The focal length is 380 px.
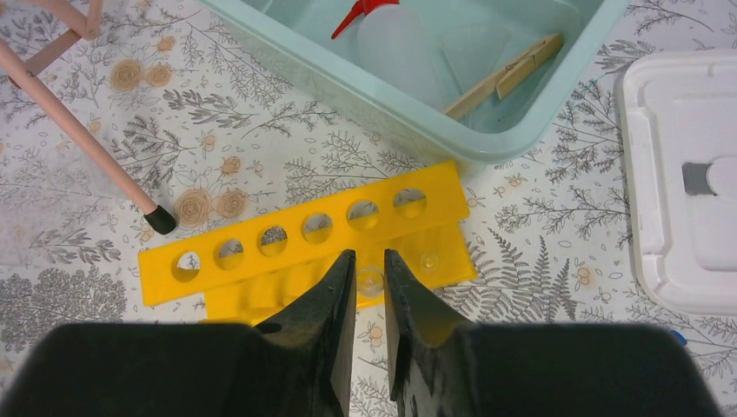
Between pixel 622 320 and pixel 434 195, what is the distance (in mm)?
191

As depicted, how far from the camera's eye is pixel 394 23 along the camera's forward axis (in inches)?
12.59

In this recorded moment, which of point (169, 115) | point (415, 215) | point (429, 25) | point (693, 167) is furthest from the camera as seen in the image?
point (169, 115)

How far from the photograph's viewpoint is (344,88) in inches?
8.51

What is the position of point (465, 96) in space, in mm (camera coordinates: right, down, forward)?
(78, -97, 313)

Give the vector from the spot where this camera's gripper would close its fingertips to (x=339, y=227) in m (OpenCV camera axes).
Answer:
(-0.021, -0.009, 0.097)

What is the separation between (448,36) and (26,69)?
33.0 cm

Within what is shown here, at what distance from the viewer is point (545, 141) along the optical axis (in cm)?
33.3

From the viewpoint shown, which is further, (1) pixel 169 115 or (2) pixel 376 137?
(1) pixel 169 115

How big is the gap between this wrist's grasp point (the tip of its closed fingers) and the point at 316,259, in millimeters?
105

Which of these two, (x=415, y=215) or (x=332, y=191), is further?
(x=332, y=191)

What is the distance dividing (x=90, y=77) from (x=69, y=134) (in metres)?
0.174

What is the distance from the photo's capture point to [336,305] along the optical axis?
0.296 ft

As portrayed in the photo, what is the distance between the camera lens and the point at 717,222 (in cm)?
29.6

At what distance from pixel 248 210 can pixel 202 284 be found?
0.116 m

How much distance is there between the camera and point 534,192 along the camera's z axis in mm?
324

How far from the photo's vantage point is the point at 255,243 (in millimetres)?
252

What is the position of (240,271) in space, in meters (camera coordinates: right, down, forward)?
(-0.088, 0.039, 0.249)

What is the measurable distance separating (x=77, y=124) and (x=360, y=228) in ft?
0.785

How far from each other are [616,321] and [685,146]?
0.520ft

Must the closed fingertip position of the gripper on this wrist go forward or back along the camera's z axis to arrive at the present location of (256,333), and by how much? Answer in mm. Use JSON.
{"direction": "back", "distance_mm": 113}

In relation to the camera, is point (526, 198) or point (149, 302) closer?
point (149, 302)

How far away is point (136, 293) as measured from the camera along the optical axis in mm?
353

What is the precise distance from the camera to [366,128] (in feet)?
1.140

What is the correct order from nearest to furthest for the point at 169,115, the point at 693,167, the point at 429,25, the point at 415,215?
the point at 415,215
the point at 693,167
the point at 429,25
the point at 169,115

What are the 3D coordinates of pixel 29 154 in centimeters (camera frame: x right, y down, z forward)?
(-37.3, -6.4, 40.5)

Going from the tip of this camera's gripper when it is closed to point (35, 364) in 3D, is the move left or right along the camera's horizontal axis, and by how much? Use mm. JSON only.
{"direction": "left", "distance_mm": 28}
